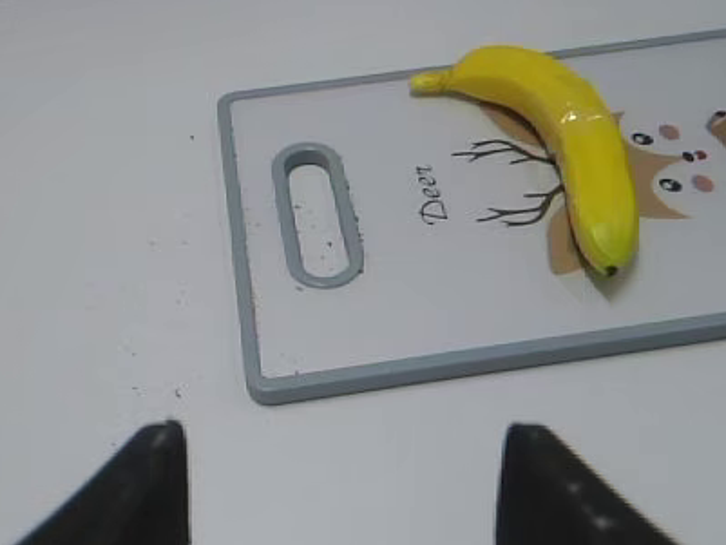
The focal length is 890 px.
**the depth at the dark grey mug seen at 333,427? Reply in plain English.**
I can't see the dark grey mug here.

